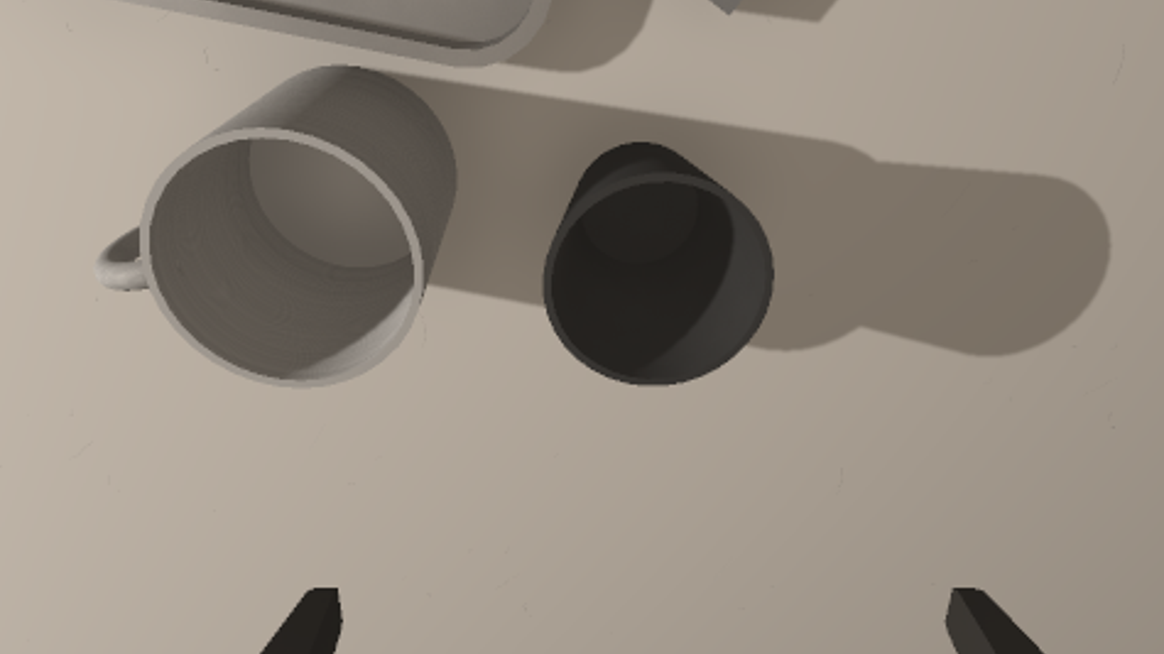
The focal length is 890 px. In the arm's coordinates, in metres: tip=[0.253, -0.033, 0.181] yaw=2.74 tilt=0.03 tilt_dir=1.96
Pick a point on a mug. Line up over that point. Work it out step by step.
Mug: pixel (297, 229)
Spot straight below the gripper: (594, 182)
Gap right in the picture ≈ -0.126 m
Gap up in the picture ≈ -0.030 m
Picture right, in the arm's axes = (cos(yaw), sin(yaw)) = (cos(2.74), sin(2.74)) = (-0.920, 0.391)
Picture up, in the arm's axes = (-sin(yaw), cos(yaw)) = (-0.391, -0.920)
Move = gap right · picture right + gap up · picture up = -0.126 · (-0.920, 0.391) + (-0.030) · (-0.391, -0.920) = (0.128, -0.022) m
New position = tip + move = (0.253, -0.033) + (0.128, -0.022) = (0.381, -0.055) m
Distance to move = √(0.128² + (-0.022)²) = 0.130 m
Lined up before moving (within 0.02 m)? 0.130 ≥ 0.02, so no
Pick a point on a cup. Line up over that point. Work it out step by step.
Cup: pixel (655, 270)
Spot straight below the gripper: (594, 182)
Gap right in the picture ≈ 0.028 m
Gap up in the picture ≈ -0.047 m
Picture right, in the arm's axes = (cos(yaw), sin(yaw)) = (cos(2.74), sin(2.74)) = (-0.920, 0.391)
Picture up, in the arm's axes = (-sin(yaw), cos(yaw)) = (-0.391, -0.920)
Move = gap right · picture right + gap up · picture up = 0.028 · (-0.920, 0.391) + (-0.047) · (-0.391, -0.920) = (-0.007, 0.054) m
New position = tip + move = (0.253, -0.033) + (-0.007, 0.054) = (0.246, 0.021) m
Distance to move = √((-0.007)² + 0.054²) = 0.054 m
Lined up before moving (within 0.02 m)? 0.054 ≥ 0.02, so no
